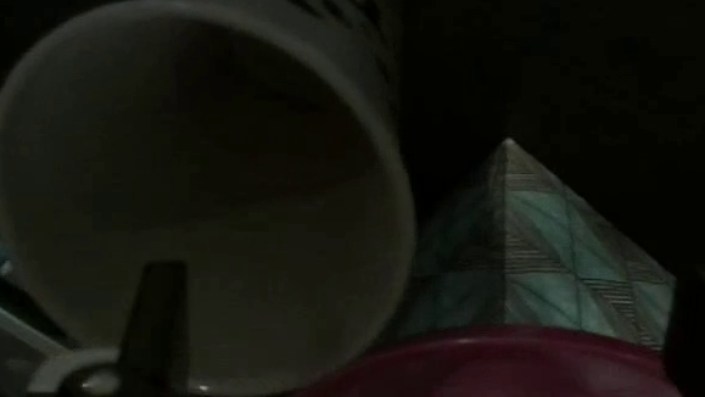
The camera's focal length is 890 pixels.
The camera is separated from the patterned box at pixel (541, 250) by 30 centimeters.
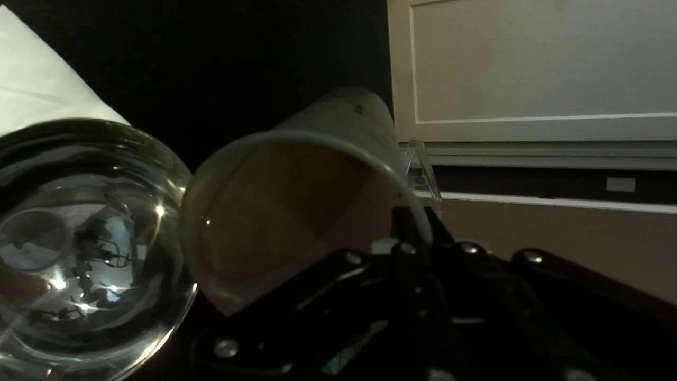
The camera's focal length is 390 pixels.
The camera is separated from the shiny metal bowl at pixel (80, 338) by 18 centimeters.
